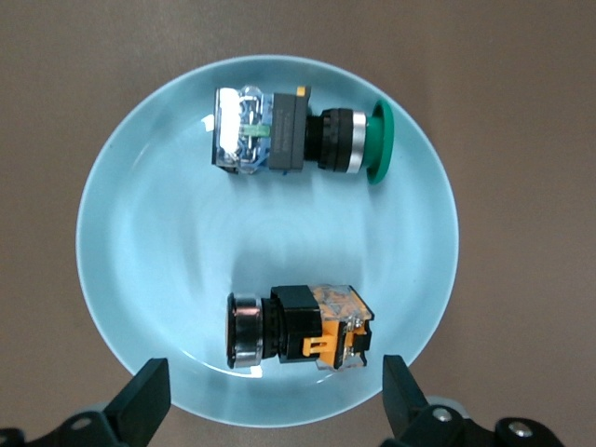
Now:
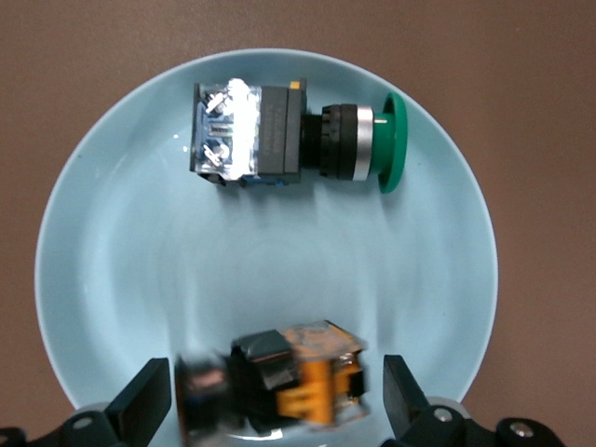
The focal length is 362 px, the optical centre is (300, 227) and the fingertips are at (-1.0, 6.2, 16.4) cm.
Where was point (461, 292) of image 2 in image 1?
[428, 264]
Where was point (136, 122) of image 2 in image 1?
[158, 116]
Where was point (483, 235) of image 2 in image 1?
[449, 220]
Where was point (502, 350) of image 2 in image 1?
[454, 308]
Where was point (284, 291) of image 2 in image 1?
[285, 259]
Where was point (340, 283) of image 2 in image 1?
[331, 254]
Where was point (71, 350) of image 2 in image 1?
[107, 307]
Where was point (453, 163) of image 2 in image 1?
[428, 160]
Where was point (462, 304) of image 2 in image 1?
[428, 274]
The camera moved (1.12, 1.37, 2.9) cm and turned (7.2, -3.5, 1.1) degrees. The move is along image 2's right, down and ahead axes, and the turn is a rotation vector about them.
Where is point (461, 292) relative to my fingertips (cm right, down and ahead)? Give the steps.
Match in image 1: (428, 264)
Lens distortion: small
Corrected for the turn = (428, 264) rotated by (-7.2, 3.5, -1.1) degrees = (458, 309)
Parallax in y = 309 - 292 = 17 px
Pixels from centre = 309 - 227 = 82 px
Depth = (focal length × move down - pixels from centre × move ahead) / parallax = (362 × 1.37 - 82 × 2.9) / 17 = (495.94 - 237.8) / 17 = 258.14 / 17 = 15.2 cm
Right of the camera = (x - centre x) × depth / focal length = (461 - 300) × 15.2 / 362 = 6.8 cm
Down from the camera = (y - centre y) × depth / focal length = (292 - 227) × 15.2 / 362 = 2.7 cm
Offset = (right, down, depth) - fingertips = (6.8, 2.7, 15.2) - (-1.0, 6.2, 16.4) = (7.8, -3.5, -1.2) cm
If I closed now, would that point be between the fingertips? no
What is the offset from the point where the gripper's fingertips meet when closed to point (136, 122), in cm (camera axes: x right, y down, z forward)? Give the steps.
Match in image 1: (158, 116)
Lens distortion: small
Corrected for the turn = (158, 116) rotated by (-7.2, 3.5, -1.1) degrees = (185, 168)
Parallax in x = 185 - 136 = 49 px
Pixels from centre = 185 - 300 = -115 px
Depth = (focal length × move right - pixels from centre × move ahead) / parallax = (362 × 1.12 - (-115) × 2.9) / 49 = (405.44 - (-333.5)) / 49 = 738.94 / 49 = 15.1 cm
Right of the camera = (x - centre x) × depth / focal length = (136 - 300) × 15.1 / 362 = -6.8 cm
Down from the camera = (y - centre y) × depth / focal length = (122 - 227) × 15.1 / 362 = -4.4 cm
Offset = (right, down, depth) - fingertips = (-6.8, -4.4, 15.1) - (-1.0, 6.2, 16.4) = (-5.8, -10.6, -1.3) cm
If I closed now, would that point be between the fingertips? no
